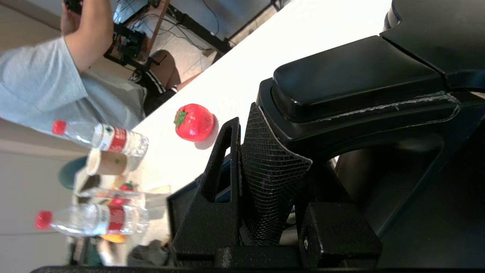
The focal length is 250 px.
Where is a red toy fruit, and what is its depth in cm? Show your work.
Pixel: (194, 121)
Edges: (176, 114), (211, 132)
Apparent size = sqrt((211 - 176)^2 + (132 - 114)^2) = 39 px
Real size: about 7.8 cm
Distance from the camera = focal length * real size / apparent size = 250 * 7.8 / 39 = 50.0 cm
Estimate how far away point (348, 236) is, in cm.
7.5
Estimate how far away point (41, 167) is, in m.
1.758
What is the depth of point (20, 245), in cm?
151.0
